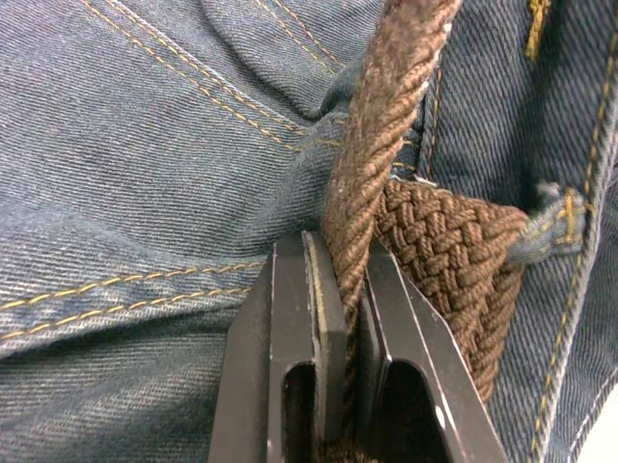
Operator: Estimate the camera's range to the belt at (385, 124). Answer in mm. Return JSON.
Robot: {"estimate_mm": 66}
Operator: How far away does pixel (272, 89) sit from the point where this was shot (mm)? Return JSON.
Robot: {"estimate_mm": 120}
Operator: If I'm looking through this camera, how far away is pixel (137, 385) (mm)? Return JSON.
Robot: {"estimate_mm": 72}
